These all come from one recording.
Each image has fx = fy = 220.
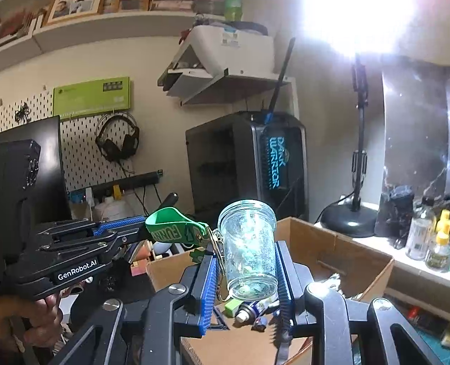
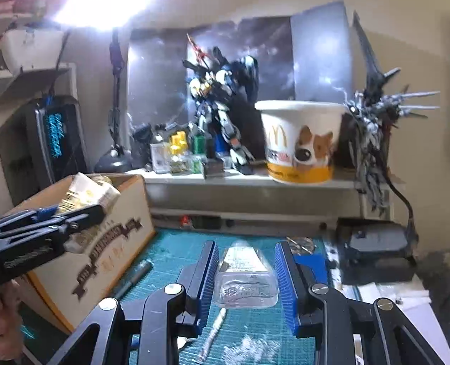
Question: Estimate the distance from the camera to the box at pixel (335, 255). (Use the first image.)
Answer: 388mm

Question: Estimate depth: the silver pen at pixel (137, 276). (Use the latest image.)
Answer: 361mm

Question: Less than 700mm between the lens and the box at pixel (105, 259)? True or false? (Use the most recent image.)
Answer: true

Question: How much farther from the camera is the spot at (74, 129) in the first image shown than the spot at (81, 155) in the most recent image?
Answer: 183mm

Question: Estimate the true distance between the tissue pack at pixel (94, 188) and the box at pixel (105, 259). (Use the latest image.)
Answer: 209mm

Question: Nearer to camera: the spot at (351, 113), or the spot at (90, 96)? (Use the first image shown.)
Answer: the spot at (351, 113)

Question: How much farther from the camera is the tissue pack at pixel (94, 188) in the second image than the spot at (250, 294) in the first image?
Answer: 86mm

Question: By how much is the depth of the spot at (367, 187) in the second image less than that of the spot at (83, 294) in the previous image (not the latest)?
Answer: 90mm

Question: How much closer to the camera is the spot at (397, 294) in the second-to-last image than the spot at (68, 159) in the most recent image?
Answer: 241mm

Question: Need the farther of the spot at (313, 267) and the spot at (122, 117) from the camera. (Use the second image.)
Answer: the spot at (122, 117)

